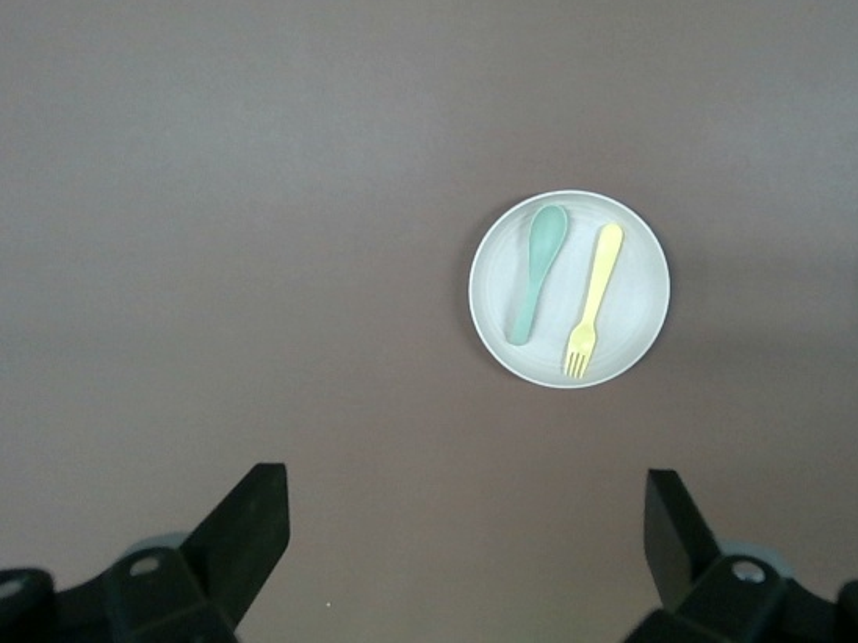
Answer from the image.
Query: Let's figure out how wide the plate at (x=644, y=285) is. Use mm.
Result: Approximately 202mm.
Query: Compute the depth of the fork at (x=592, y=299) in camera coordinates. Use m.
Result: Close to 0.618m.
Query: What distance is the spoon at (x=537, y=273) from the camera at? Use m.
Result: 0.611m, roughly.
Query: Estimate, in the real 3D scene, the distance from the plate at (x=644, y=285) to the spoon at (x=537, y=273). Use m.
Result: It comes to 0.111m.
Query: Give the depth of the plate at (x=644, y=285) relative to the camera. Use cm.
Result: 62.1cm or so.
